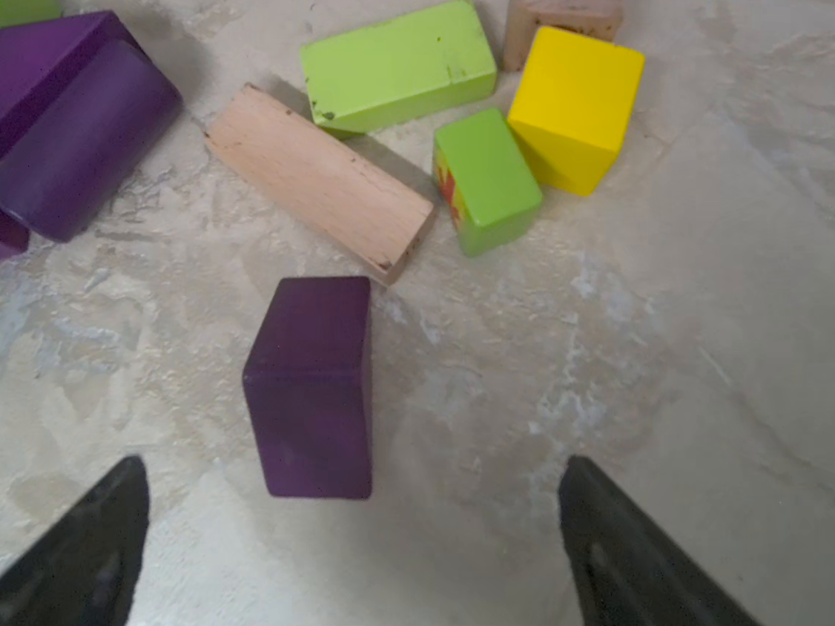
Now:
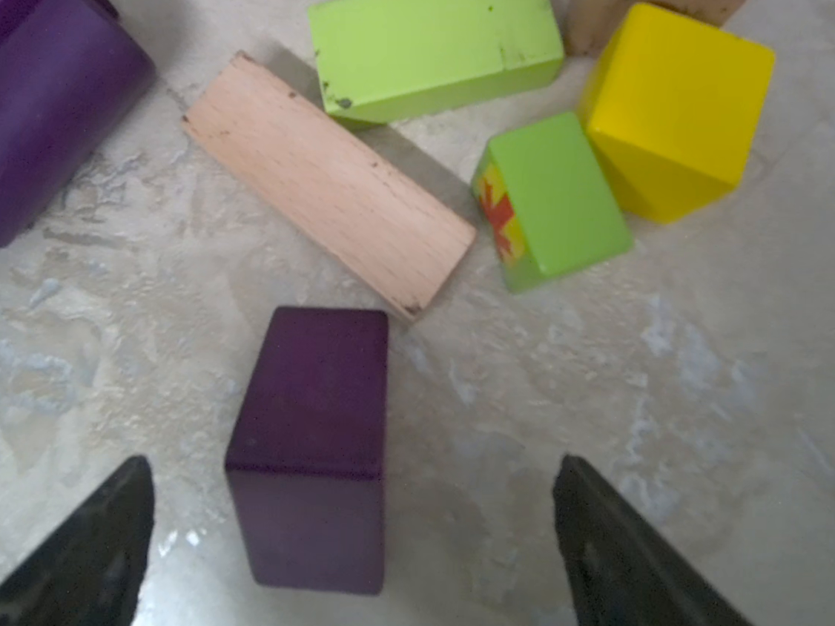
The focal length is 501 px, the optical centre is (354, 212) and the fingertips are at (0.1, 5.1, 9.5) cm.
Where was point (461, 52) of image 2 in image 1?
[417, 72]
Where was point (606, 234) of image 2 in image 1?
[525, 196]
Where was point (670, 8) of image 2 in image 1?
[568, 29]
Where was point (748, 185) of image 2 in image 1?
[651, 162]
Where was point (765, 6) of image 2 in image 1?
[660, 25]
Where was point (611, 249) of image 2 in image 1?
[530, 207]
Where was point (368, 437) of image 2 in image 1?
[352, 355]
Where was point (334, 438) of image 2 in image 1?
[325, 357]
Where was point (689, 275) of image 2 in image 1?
[607, 234]
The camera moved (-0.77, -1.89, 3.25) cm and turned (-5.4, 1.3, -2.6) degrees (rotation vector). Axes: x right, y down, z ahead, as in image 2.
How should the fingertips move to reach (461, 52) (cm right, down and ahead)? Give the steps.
Same point in image 1: (417, 72)
Lens distortion: small
Corrected for the turn = (417, 72) rotated by (5.4, -1.3, 2.6) degrees = (415, 23)
Parallax in x = 415 − 461 = -46 px
Pixels from centre = 415 − 354 = 61 px
Depth = (focal length × move right − pixels from centre × move ahead) ÷ parallax = (501 × (-0.77) − 61 × 3.25) ÷ (-46) = (-385.77 − 198.25) ÷ (-46) = -584.02 ÷ (-46) = 12.7 cm
Right of the camera ≈ 2.7 cm
Down from the camera ≈ -3.8 cm
From the fingertips = (right, down, depth) − fingertips = (2.7, -3.8, 12.7) − (0.1, 5.1, 9.5) = (2.6, -8.9, 3.2) cm
Is that point where the fingertips would close? no
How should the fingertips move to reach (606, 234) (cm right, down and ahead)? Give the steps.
Same point in image 1: (525, 196)
Lens distortion: small
Corrected for the turn = (525, 196) rotated by (5.4, -1.3, 2.6) degrees = (515, 156)
Parallax in x = 515 − 606 = -91 px
Pixels from centre = 515 − 354 = 161 px
Depth = (focal length × move right − pixels from centre × move ahead) ÷ parallax = (501 × (-0.77) − 161 × 3.25) ÷ (-91) = (-385.77 − 523.25) ÷ (-91) = -909.02 ÷ (-91) = 10.0 cm
Right of the camera = (x − centre x) × depth ÷ focal length = (606 − 354) × 10.0 ÷ 501 = 5.0 cm
Down from the camera = (y − centre y) × depth ÷ focal length = (234 − 212) × 10.0 ÷ 501 = 0.4 cm
From the fingertips = (right, down, depth) − fingertips = (5.0, 0.4, 10.0) − (0.1, 5.1, 9.5) = (4.9, -4.7, 0.5) cm
Is that point where the fingertips would close? no
